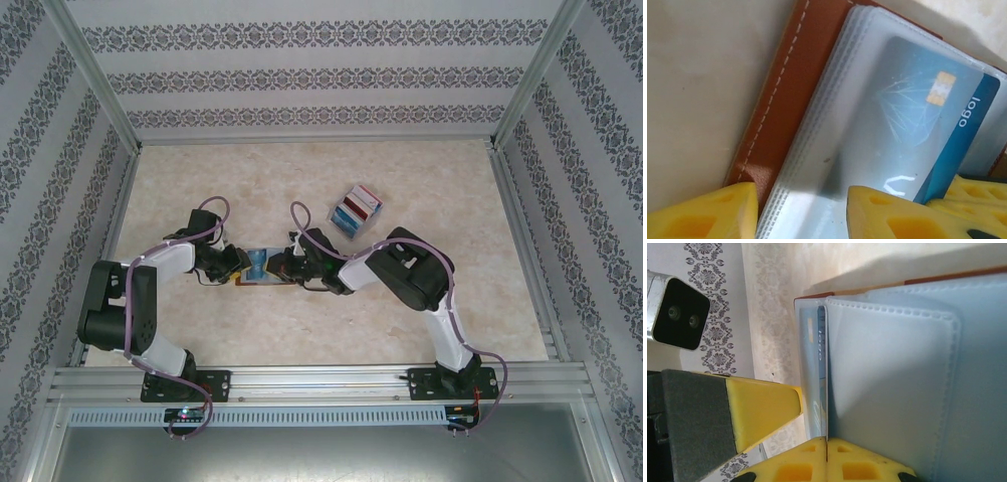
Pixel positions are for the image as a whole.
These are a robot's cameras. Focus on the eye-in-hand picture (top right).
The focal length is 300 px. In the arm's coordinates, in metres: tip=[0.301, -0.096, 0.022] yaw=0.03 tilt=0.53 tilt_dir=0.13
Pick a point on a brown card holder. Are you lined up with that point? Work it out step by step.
Brown card holder: pixel (790, 81)
Where the gripper would land: (802, 198)
Error right in the image ≈ -0.001 m
Error up in the image ≈ 0.038 m
Image right, in the arm's axes = (cos(yaw), sin(yaw)) = (cos(0.03), sin(0.03)) = (1.000, 0.030)
Image up, in the arm's axes = (-sin(yaw), cos(yaw)) = (-0.030, 1.000)
Move = error right × image right + error up × image up = -0.001 × (1.000, 0.030) + 0.038 × (-0.030, 1.000) = (-0.002, 0.038) m
Target = tip + move = (0.301, -0.096) + (-0.002, 0.038) = (0.299, -0.058) m
Distance to move = √((-0.002)² + 0.038²) = 0.038 m
Lined up (within 0.02 m)? 0.038 ≥ 0.02, so no
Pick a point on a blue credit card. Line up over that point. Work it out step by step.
Blue credit card: pixel (917, 119)
Where the gripper would land: (802, 198)
Error right in the image ≈ 0.039 m
Error up in the image ≈ 0.022 m
Image right, in the arm's axes = (cos(yaw), sin(yaw)) = (cos(0.03), sin(0.03)) = (1.000, 0.030)
Image up, in the arm's axes = (-sin(yaw), cos(yaw)) = (-0.030, 1.000)
Move = error right × image right + error up × image up = 0.039 × (1.000, 0.030) + 0.022 × (-0.030, 1.000) = (0.038, 0.023) m
Target = tip + move = (0.301, -0.096) + (0.038, 0.023) = (0.339, -0.073) m
Distance to move = √(0.038² + 0.023²) = 0.044 m
Lined up already (within 0.02 m)? 0.044 ≥ 0.02, so no
